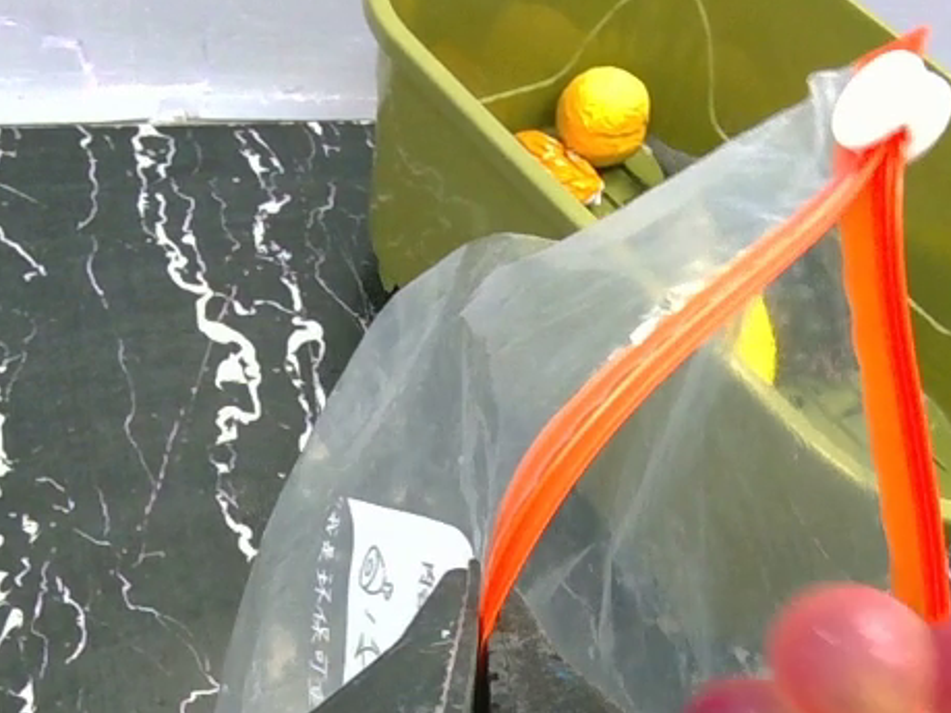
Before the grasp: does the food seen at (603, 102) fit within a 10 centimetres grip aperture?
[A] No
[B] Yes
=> [B]
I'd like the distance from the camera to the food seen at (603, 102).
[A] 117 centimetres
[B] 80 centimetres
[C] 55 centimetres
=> [C]
